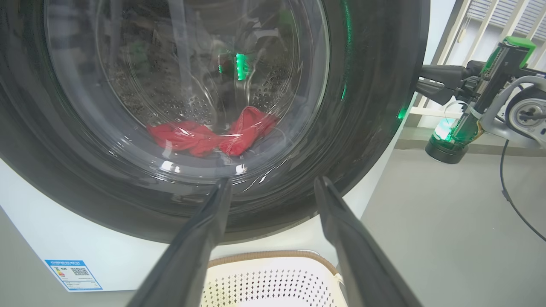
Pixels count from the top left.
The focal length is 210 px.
the surface at <280, 167> camera distance (centimeters) = 31.8
the surface at <317, 233> distance to camera (centimeters) = 42.7
Distance (the surface at <451, 41>, the surface at <317, 233>) (centimeters) = 154.4
